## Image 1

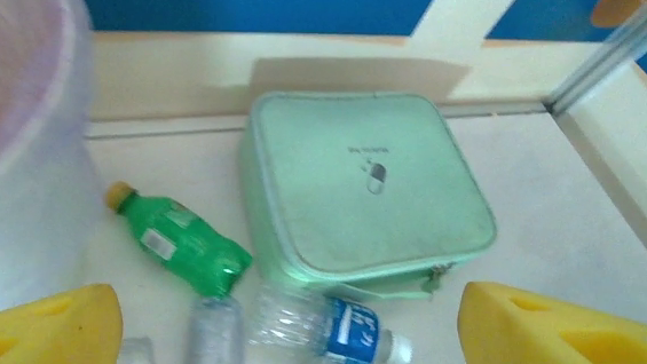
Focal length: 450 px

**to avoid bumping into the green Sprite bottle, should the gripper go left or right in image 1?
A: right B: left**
A

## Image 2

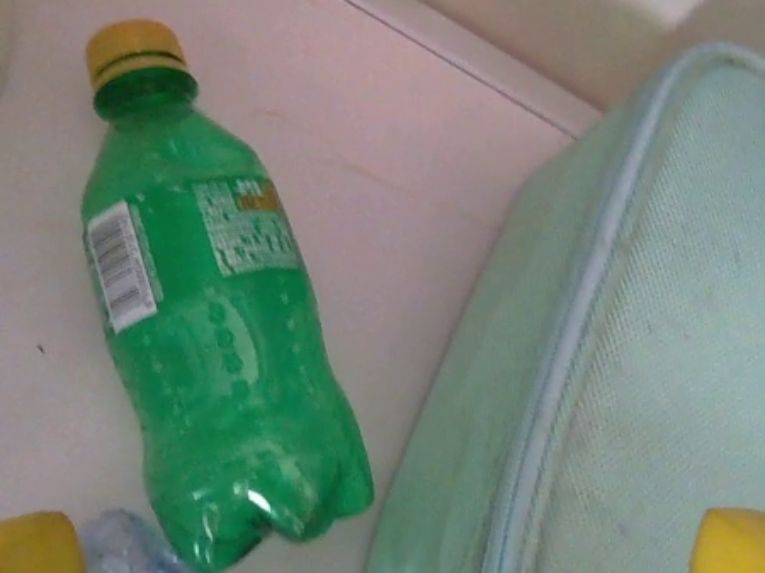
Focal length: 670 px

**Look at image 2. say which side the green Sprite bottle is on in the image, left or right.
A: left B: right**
A

